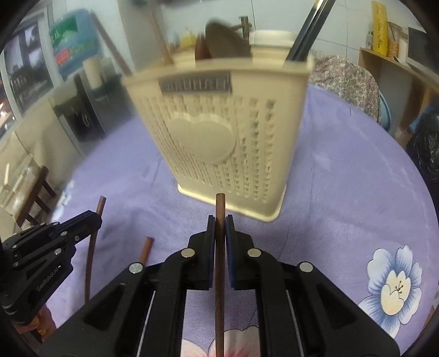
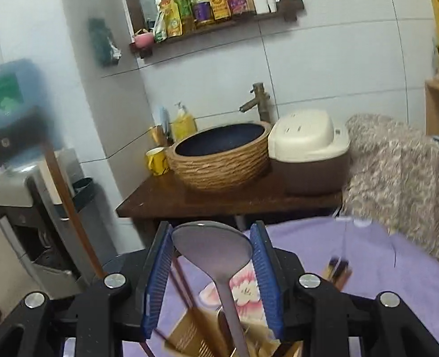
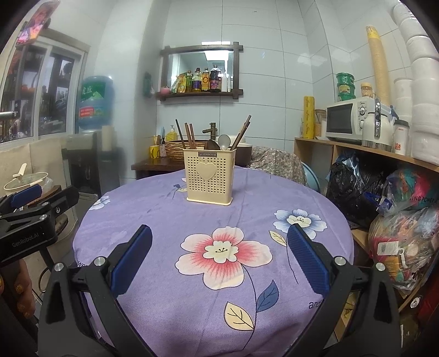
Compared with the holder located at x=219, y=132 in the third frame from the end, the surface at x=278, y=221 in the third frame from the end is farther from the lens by 2.5 inches.
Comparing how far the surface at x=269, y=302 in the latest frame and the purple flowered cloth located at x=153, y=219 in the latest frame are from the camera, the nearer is the surface at x=269, y=302 in the latest frame.
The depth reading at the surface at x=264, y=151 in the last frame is 41.8 inches.
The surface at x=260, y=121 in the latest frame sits 54.7 inches from the camera.
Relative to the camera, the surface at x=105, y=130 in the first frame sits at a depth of 29.4 inches.
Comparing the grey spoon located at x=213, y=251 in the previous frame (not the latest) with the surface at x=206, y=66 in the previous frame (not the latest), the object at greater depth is the surface at x=206, y=66 in the previous frame (not the latest).
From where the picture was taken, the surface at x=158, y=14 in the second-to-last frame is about 38.7 inches away.
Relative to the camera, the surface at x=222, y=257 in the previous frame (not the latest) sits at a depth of 4.8 inches.
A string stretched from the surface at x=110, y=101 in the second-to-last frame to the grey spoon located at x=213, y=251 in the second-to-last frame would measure 40.4 inches.
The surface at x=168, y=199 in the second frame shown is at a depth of 37.7 inches.
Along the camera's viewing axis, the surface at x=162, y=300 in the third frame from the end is 1.7 inches out.
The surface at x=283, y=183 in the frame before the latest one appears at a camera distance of 30.7 inches.
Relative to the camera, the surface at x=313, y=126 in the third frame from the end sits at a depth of 10.5 inches.
